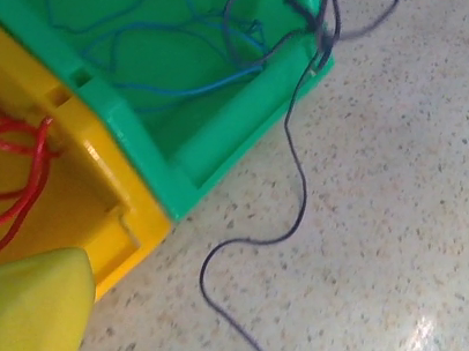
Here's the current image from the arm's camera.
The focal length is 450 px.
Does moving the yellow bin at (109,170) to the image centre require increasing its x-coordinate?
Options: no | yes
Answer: yes
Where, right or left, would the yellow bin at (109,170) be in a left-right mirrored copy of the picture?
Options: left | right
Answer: right
